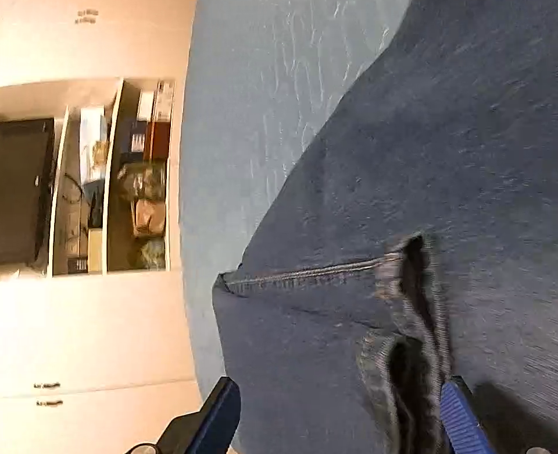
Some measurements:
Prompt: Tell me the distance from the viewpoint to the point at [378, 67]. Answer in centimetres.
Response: around 19.1 cm

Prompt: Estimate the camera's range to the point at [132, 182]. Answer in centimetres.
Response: around 163.0 cm

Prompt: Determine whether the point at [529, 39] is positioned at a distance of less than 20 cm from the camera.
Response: yes

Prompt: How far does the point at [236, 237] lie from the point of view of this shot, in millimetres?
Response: around 430 mm

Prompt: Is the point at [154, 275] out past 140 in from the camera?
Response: no

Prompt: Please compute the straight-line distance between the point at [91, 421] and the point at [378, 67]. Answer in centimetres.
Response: around 170.9 cm

